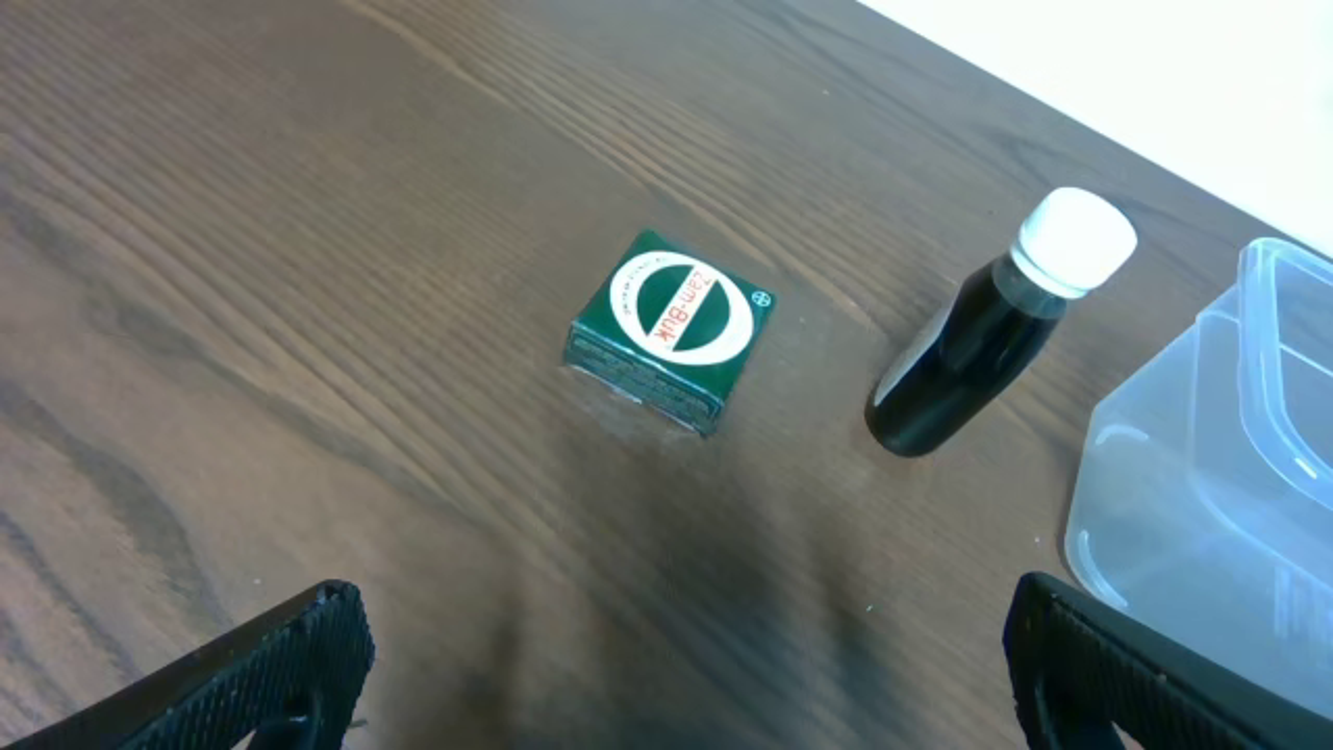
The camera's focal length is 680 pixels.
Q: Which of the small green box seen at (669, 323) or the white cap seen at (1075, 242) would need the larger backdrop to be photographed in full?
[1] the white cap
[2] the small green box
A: 2
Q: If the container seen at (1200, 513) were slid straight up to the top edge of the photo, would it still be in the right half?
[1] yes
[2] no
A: 1
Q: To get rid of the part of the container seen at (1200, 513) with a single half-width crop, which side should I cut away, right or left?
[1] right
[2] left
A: 1
